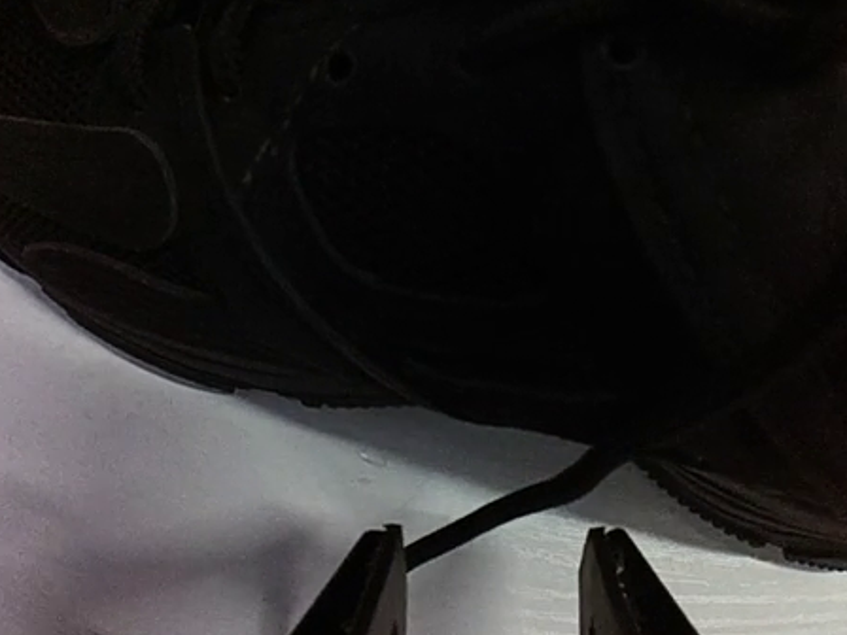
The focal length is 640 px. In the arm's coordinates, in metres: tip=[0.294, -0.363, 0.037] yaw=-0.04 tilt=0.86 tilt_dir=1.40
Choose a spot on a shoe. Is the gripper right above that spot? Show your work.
Shoe: pixel (613, 161)
Going straight down, the gripper lands at: (481, 537)
Offset right in the image: about 0.001 m
Offset up in the image: about 0.039 m
Image right, in the arm's axes = (cos(yaw), sin(yaw)) = (cos(-0.04), sin(-0.04)) = (0.999, -0.040)
Image up, in the arm's axes = (-sin(yaw), cos(yaw)) = (0.040, 0.999)
Move = offset right * image right + offset up * image up = 0.001 * (0.999, -0.040) + 0.039 * (0.040, 0.999) = (0.003, 0.039) m
Target = tip + move = (0.294, -0.363) + (0.003, 0.039) = (0.297, -0.324) m
Length of the move = sqrt(0.003^2 + 0.039^2) = 0.039 m
Lined up (within 0.02 m)? 0.039 >= 0.02, so no
